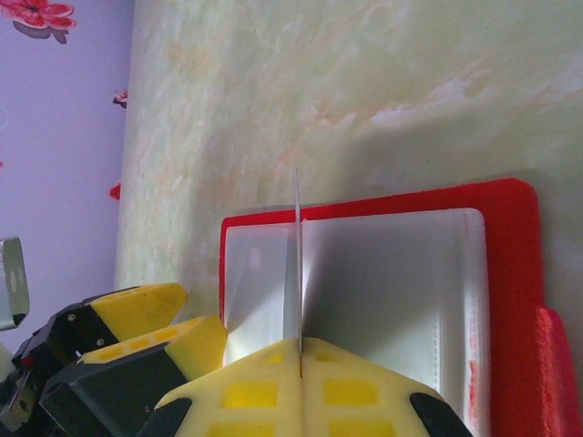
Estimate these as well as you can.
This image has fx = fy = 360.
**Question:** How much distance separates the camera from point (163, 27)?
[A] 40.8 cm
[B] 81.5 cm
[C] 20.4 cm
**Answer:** [A]

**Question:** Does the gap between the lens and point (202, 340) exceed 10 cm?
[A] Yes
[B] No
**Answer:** [A]

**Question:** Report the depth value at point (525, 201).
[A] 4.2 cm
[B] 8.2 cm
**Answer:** [B]

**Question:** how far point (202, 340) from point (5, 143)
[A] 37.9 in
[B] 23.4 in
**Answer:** [B]

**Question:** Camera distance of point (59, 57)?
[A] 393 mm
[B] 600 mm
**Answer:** [B]

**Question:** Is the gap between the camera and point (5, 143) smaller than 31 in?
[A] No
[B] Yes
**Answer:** [B]

